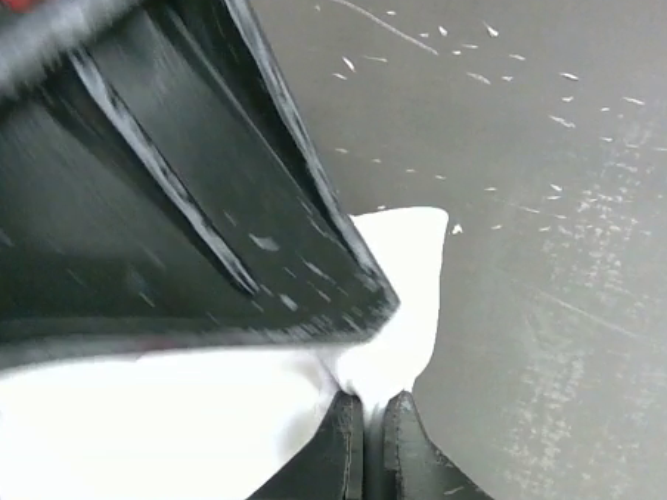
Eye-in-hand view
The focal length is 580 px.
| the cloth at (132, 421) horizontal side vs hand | Left |
